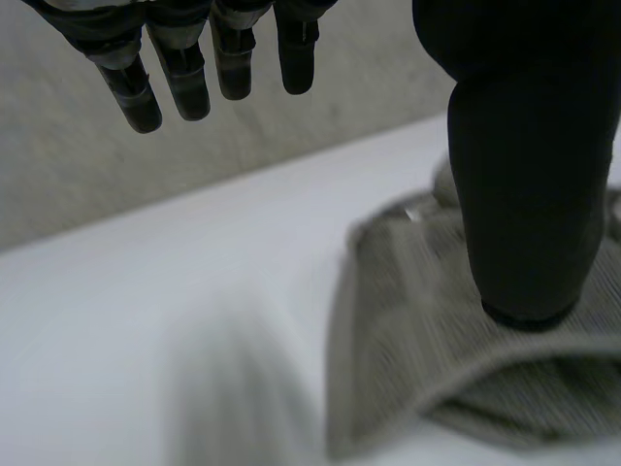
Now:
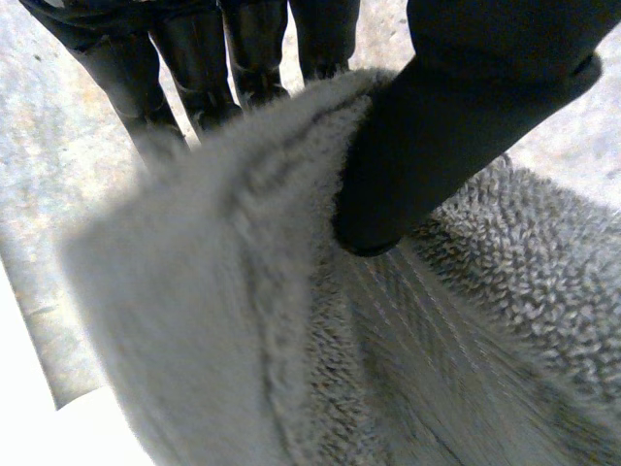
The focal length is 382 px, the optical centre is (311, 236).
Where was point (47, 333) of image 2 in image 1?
out of view
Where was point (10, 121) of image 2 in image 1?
out of view
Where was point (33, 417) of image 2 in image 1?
out of view
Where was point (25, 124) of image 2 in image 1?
out of view
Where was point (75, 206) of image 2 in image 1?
out of view
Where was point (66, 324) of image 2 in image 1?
out of view
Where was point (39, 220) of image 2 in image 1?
out of view
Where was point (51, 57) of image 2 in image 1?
out of view
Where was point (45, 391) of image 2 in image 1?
out of view
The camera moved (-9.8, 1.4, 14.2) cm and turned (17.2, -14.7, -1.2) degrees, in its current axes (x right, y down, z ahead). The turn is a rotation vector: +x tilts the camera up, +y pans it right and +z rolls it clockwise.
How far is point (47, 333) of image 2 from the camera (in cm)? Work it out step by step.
Match in image 1: out of view, so can't triangulate
Estimated depth ~ 54.7 cm
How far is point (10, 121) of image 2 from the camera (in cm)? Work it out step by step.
Match in image 1: out of view, so can't triangulate
Estimated depth ~ 51.7 cm
